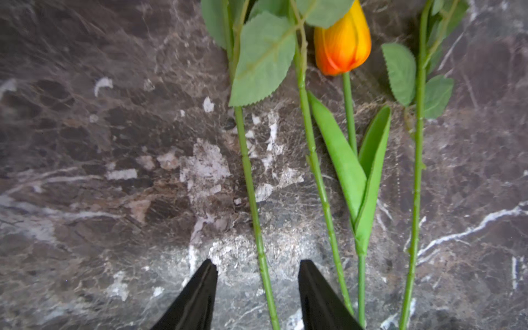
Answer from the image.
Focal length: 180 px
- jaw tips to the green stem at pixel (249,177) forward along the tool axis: 4.5 cm
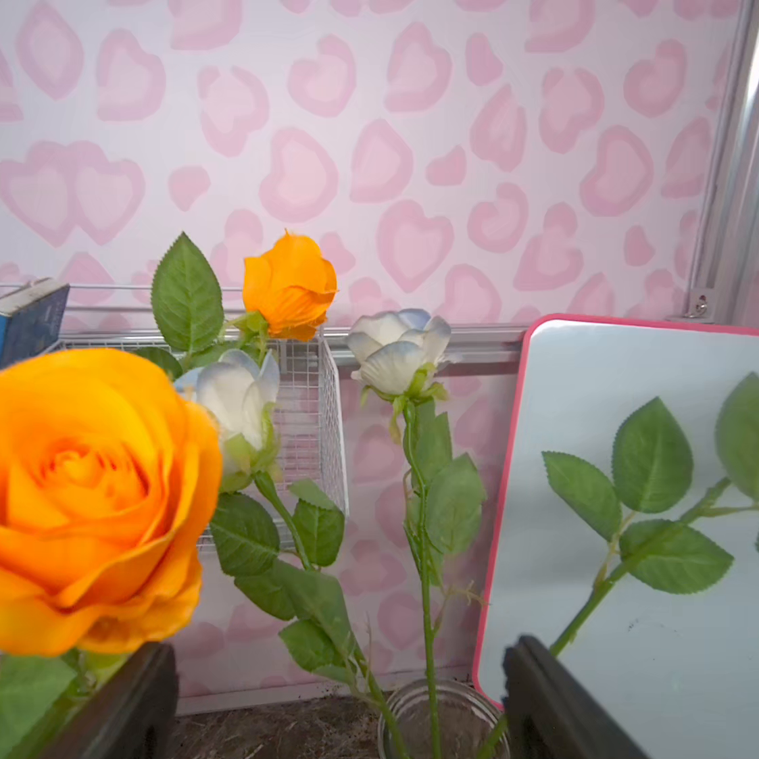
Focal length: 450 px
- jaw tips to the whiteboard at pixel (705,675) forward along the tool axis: 17.8 cm
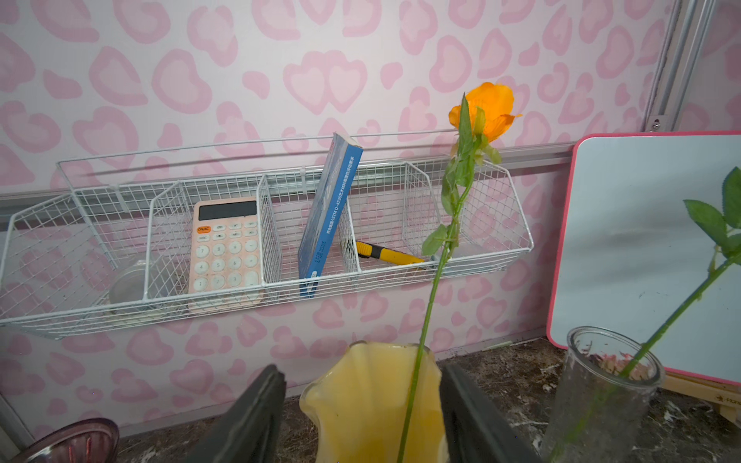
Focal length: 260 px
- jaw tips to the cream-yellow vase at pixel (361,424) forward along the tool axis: 8.7 cm
